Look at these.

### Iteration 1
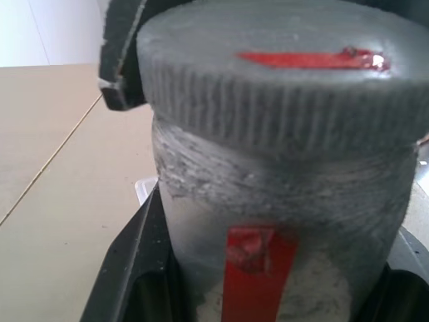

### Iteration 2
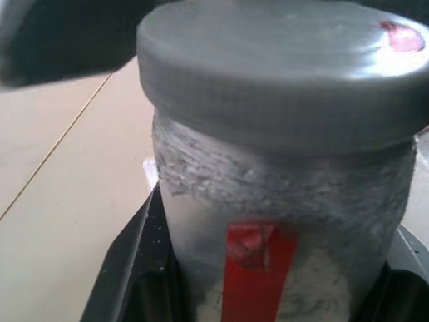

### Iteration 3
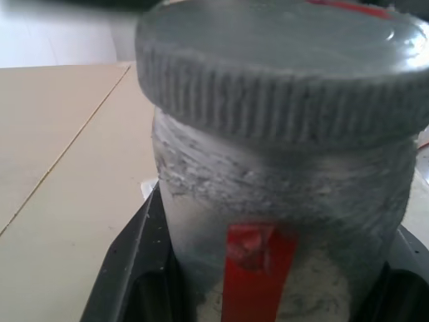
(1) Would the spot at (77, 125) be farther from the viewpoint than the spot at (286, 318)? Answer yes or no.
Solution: yes
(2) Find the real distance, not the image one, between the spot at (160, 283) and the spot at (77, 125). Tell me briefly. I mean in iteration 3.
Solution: Looks like 0.431 m.
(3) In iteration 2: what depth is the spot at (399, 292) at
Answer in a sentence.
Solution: It's 0.061 m away.
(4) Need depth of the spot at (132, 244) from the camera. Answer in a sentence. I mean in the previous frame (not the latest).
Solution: It's 0.064 m away.
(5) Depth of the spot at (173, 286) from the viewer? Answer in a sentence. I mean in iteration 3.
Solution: I'd estimate 0.062 m.
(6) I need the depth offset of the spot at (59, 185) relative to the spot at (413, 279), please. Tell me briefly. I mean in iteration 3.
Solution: About 0.277 m further away.
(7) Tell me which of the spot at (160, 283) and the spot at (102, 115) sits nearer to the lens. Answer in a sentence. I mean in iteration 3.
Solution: The spot at (160, 283) is the nearer one.
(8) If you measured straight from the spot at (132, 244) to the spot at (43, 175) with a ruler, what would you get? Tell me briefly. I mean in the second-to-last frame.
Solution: Approximately 0.303 m.
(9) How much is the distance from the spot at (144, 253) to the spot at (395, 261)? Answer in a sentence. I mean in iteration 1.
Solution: They're about 0.048 m apart.
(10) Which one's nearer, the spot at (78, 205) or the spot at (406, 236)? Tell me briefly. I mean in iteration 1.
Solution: the spot at (406, 236)
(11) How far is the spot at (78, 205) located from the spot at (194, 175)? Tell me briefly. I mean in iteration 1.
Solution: Around 0.284 m, point to point.
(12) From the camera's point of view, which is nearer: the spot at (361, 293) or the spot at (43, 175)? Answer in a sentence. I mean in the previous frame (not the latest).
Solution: The spot at (361, 293) is closer to the camera.
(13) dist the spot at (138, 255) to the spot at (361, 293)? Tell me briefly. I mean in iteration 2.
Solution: 0.043 m
